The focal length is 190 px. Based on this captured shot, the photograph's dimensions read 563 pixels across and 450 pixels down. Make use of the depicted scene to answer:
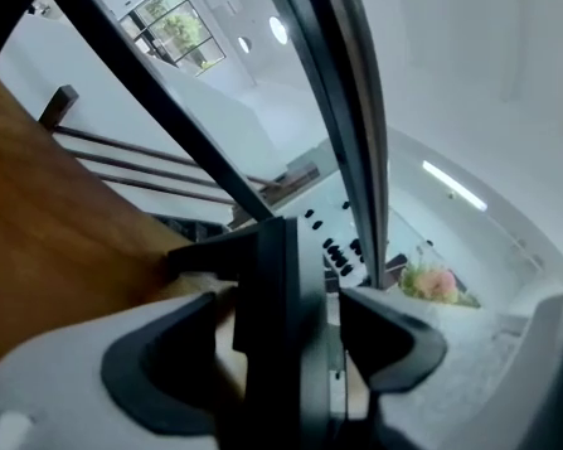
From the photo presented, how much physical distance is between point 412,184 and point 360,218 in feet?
13.559

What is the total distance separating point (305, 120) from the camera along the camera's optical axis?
11.678ft

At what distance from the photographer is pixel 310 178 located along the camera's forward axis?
245.1 centimetres

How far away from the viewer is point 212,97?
55.85 inches

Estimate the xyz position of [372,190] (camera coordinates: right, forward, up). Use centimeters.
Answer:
(18.8, 37.1, 6.7)

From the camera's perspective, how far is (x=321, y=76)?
0.191 m

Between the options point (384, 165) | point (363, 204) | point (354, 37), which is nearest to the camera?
point (354, 37)

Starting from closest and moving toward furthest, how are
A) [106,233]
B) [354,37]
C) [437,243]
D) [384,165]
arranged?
1. [106,233]
2. [354,37]
3. [384,165]
4. [437,243]

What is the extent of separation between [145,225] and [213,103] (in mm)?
1752

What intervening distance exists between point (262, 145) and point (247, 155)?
0.693ft

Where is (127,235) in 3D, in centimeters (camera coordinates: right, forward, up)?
(-14.2, 14.8, -1.3)

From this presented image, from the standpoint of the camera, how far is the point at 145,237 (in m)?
0.171

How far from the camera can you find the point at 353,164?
313mm

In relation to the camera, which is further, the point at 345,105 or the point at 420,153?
the point at 420,153

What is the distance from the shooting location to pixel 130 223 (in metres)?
0.158

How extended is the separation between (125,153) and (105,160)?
18.7 cm

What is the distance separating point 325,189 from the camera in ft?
15.466

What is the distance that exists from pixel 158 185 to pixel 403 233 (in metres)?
4.274

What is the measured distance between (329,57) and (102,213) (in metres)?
0.287

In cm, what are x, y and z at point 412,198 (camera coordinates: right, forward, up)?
(276.6, 358.8, 49.6)

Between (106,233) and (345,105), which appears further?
(345,105)

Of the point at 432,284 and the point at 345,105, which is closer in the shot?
the point at 345,105

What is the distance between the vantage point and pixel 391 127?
6.848 feet
